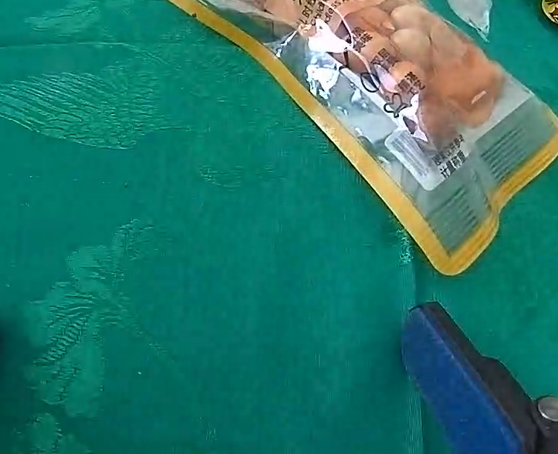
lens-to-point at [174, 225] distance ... 13 cm
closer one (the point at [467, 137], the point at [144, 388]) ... the point at [144, 388]
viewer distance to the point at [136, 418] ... 10 cm
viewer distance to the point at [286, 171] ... 14 cm
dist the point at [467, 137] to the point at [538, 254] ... 5 cm
